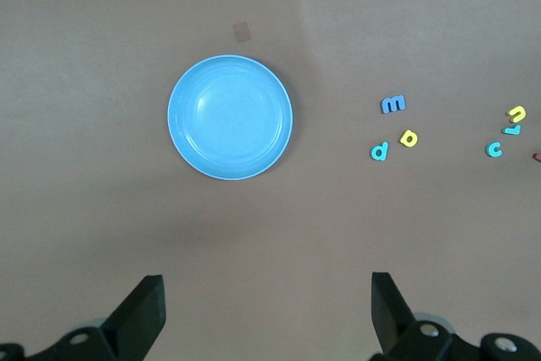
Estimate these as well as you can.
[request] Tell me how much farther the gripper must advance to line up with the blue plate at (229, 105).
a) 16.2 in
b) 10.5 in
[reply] a
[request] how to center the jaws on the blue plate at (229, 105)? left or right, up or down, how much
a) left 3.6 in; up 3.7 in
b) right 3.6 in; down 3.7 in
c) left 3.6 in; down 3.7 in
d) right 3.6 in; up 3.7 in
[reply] a
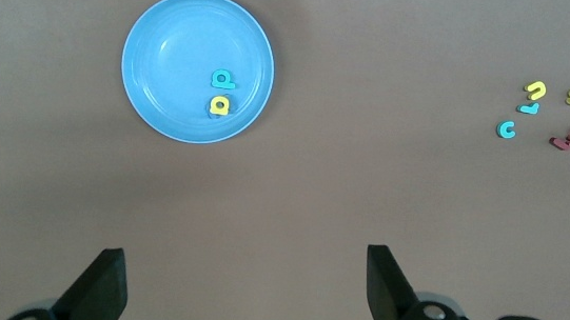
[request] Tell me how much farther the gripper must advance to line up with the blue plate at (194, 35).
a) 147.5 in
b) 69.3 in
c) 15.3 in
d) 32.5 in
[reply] c
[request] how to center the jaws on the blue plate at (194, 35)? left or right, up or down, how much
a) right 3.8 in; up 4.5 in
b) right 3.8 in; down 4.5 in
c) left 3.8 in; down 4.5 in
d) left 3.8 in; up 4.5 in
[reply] d
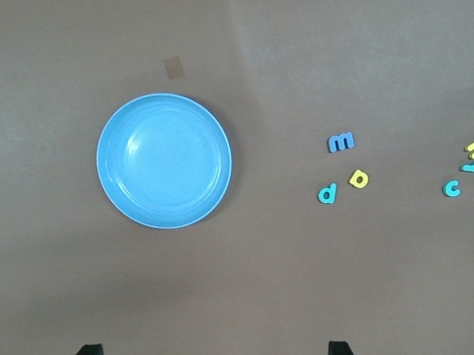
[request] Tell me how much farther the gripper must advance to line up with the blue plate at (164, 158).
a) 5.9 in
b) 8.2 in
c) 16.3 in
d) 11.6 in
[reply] c
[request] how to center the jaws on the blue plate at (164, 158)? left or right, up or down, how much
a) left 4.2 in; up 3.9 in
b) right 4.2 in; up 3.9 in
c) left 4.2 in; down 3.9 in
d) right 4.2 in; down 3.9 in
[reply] a
